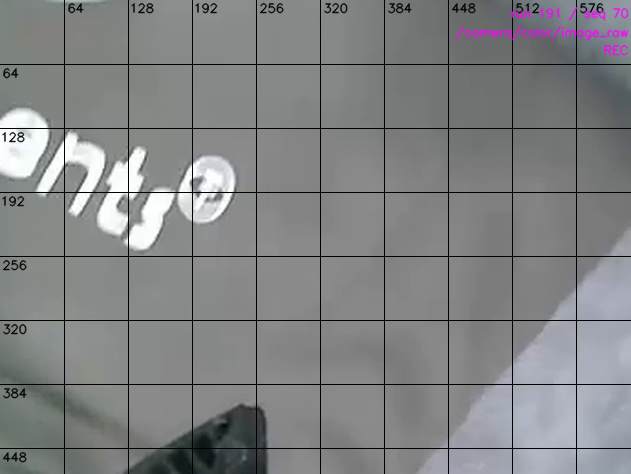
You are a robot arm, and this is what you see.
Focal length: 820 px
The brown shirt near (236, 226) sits 0.212 m from the camera.
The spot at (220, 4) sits 0.199 m from the camera.
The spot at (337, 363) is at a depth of 0.220 m.
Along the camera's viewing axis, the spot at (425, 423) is 0.224 m out.
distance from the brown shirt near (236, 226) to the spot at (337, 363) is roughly 0.046 m
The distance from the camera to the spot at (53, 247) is 0.216 m.
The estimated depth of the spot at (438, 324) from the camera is 0.216 m.
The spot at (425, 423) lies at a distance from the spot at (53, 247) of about 0.110 m.
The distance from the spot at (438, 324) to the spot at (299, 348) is 0.038 m.
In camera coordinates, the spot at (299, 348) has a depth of 0.220 m.
